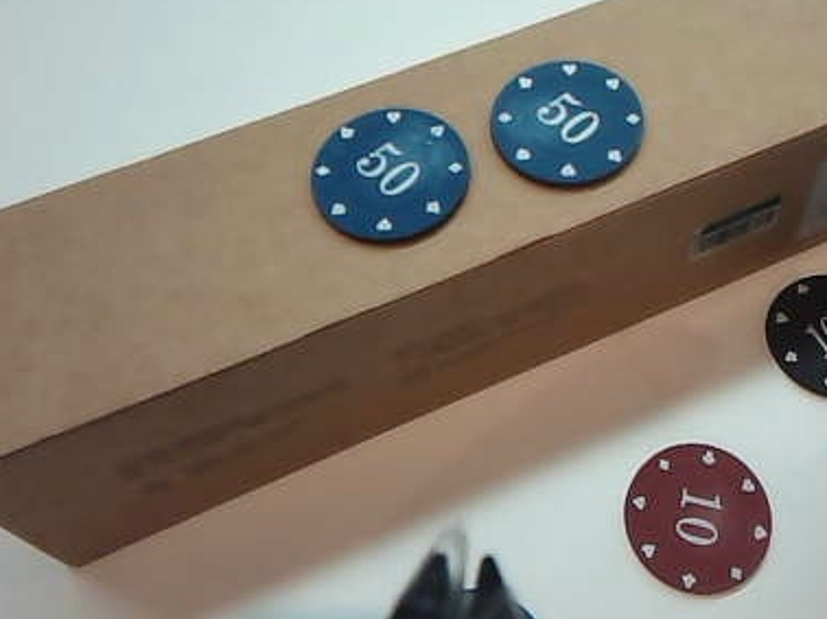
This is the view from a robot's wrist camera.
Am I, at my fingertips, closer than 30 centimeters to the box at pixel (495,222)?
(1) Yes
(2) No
1
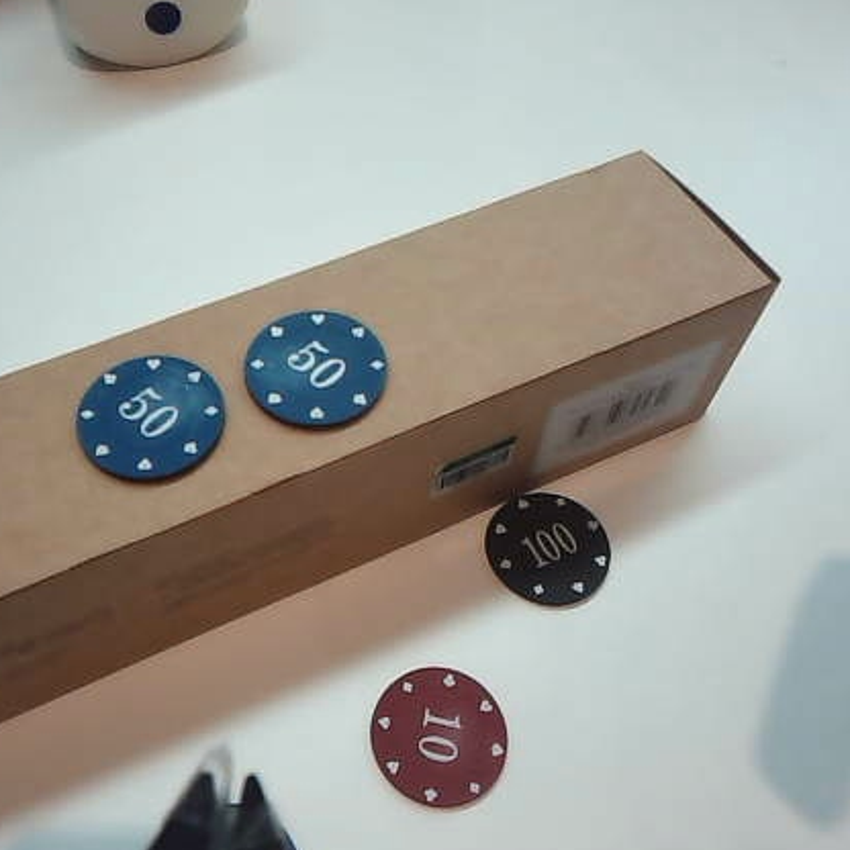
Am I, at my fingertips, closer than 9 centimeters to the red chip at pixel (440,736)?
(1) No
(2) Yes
1
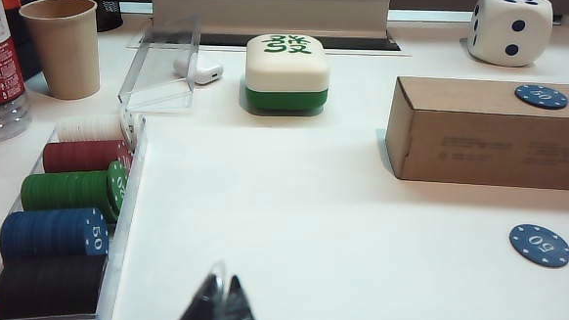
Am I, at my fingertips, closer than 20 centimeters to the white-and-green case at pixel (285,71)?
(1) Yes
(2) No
2
